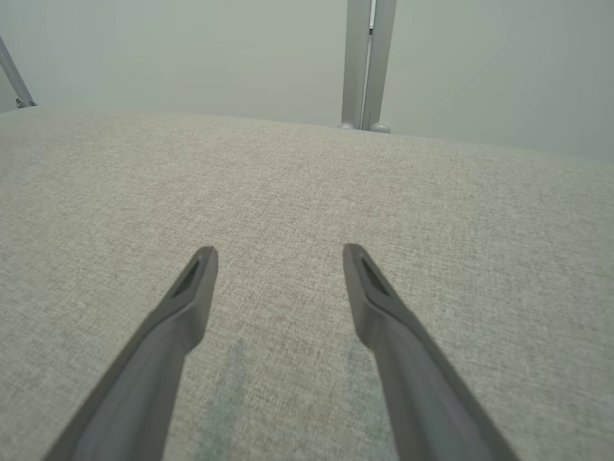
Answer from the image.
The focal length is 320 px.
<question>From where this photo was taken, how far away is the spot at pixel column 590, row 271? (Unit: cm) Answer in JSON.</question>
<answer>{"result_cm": 16.6}</answer>
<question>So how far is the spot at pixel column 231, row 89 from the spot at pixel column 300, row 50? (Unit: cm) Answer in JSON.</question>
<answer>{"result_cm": 16.9}</answer>
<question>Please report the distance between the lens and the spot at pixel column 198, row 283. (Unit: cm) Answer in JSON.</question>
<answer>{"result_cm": 8.6}</answer>
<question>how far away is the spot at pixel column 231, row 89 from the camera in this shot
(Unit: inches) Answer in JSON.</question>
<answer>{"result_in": 25.5}</answer>
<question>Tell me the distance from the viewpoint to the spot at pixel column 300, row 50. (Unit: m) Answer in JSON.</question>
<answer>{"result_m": 0.566}</answer>
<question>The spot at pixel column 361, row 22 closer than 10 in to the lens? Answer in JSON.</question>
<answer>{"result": false}</answer>
